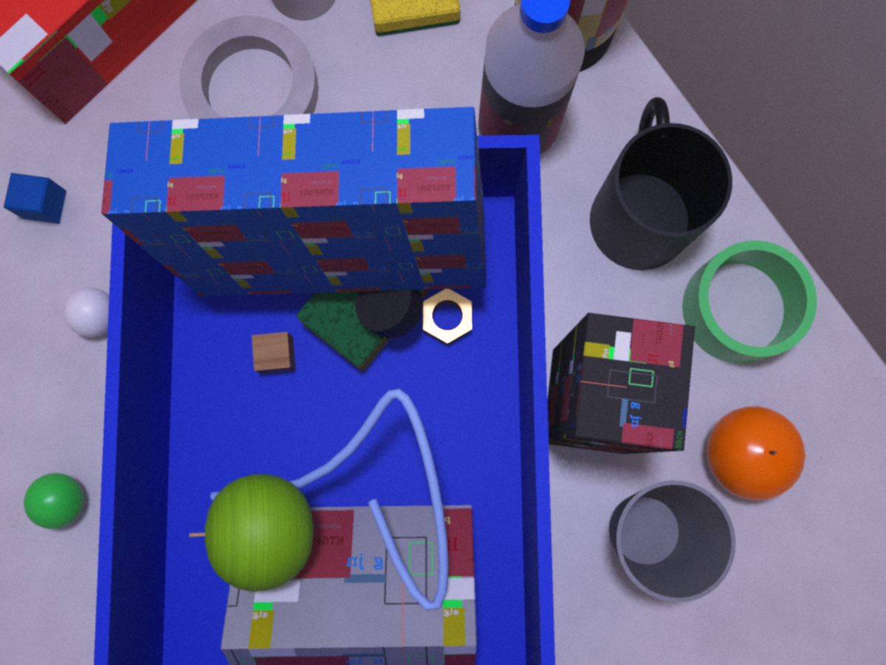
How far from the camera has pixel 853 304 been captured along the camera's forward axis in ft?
3.94

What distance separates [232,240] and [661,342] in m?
0.27

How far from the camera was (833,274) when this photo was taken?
1199 millimetres

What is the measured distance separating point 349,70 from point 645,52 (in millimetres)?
255

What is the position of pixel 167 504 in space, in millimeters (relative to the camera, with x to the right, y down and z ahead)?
(-219, 137, 711)

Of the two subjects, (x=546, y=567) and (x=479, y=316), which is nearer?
(x=546, y=567)

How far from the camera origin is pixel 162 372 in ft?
2.30

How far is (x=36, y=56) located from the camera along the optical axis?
670 millimetres

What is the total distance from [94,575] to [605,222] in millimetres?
487

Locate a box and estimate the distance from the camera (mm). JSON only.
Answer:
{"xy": [363, 596], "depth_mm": 632}

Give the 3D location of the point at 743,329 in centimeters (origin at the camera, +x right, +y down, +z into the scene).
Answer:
(24.6, -0.2, 73.3)

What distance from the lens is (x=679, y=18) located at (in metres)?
1.16

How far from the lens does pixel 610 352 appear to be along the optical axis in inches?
21.50

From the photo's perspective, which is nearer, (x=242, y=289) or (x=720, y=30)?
(x=242, y=289)

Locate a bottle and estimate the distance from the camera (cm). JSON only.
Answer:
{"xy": [530, 71], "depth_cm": 59.3}

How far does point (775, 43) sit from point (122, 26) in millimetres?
702

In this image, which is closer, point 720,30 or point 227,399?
point 227,399

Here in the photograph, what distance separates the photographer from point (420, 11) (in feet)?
2.45

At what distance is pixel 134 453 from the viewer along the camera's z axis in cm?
63.5
